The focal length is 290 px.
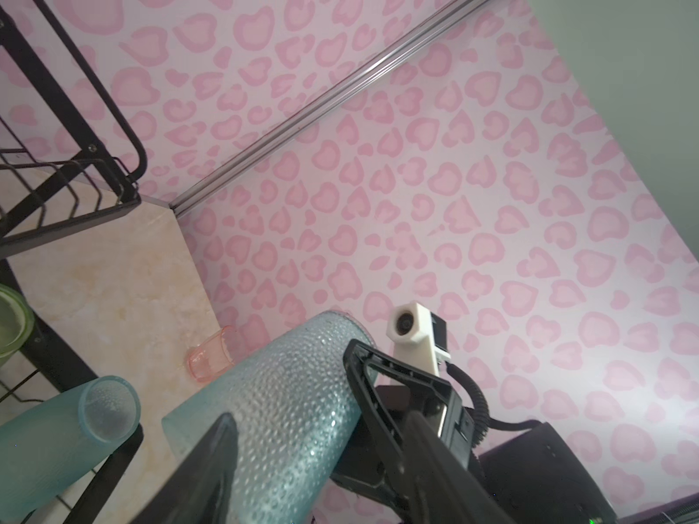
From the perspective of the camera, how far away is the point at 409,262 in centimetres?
68.7

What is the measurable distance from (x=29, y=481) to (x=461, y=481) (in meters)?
0.361

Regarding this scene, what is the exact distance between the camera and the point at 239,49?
0.485m

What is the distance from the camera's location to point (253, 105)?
607 mm

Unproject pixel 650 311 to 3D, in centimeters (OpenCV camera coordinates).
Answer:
(57.2, 8.9, 62.7)

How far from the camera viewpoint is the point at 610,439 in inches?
24.83

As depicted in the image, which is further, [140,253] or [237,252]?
[237,252]

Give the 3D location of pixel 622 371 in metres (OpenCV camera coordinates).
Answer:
(0.526, 0.199, 0.630)

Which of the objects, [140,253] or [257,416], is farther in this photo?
[140,253]

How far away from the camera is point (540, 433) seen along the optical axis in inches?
9.03

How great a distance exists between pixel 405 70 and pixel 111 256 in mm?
716

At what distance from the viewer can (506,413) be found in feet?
2.153

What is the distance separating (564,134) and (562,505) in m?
0.670

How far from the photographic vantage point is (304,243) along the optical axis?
28.41 inches

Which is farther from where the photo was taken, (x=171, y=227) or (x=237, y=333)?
(x=237, y=333)

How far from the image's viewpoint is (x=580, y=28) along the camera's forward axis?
62.9 centimetres

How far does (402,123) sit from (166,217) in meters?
0.598

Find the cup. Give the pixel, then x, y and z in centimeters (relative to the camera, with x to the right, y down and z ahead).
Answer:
(286, 408), at (-3.0, 6.4, 13.5)
